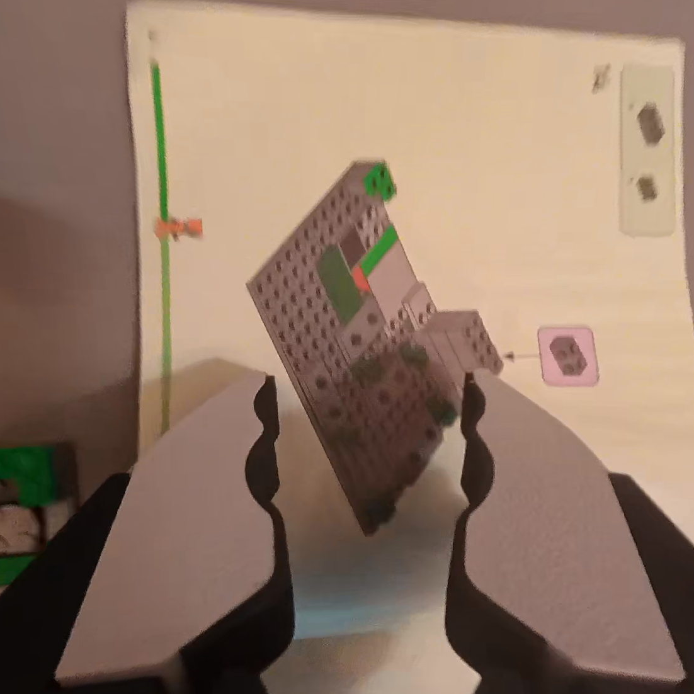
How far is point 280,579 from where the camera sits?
0.230 ft

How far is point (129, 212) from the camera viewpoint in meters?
0.16

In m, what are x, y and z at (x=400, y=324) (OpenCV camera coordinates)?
(0.017, -0.006, 0.161)

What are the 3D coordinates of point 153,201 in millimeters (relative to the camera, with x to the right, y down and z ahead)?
(-57, -41, 161)

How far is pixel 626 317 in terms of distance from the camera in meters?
0.17

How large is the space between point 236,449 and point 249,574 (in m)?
0.03

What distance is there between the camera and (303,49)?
6.63 inches

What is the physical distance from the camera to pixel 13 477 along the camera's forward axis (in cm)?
15.0

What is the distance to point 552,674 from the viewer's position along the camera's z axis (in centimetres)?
5.7

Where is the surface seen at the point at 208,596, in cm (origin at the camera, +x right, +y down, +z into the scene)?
(-1.9, 3.5, 6.7)

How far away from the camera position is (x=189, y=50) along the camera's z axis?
164 millimetres

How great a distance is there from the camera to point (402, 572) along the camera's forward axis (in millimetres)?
142

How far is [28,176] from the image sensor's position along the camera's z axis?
0.16 metres
